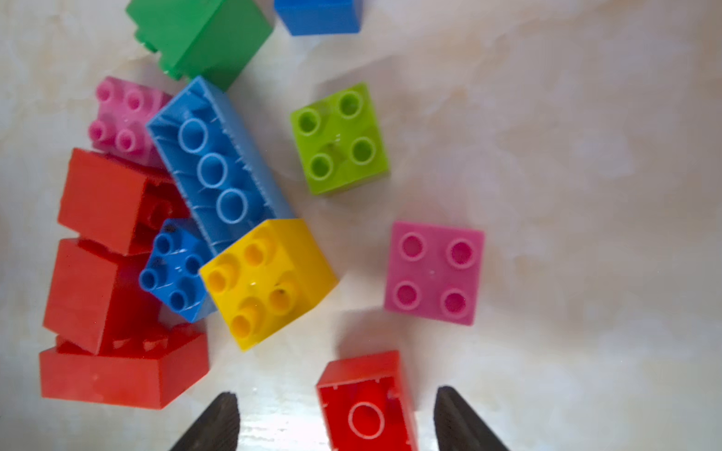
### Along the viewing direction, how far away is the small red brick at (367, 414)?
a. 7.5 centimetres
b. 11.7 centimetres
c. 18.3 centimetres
b. 11.7 centimetres

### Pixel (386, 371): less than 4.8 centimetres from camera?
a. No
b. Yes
a. No

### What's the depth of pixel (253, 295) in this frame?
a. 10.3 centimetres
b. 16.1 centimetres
a. 10.3 centimetres

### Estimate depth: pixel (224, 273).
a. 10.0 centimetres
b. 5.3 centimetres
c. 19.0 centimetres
a. 10.0 centimetres

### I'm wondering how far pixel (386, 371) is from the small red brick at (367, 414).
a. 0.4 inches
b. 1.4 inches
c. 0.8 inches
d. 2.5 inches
c. 0.8 inches

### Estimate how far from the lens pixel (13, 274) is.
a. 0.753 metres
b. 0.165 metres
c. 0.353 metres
b. 0.165 metres

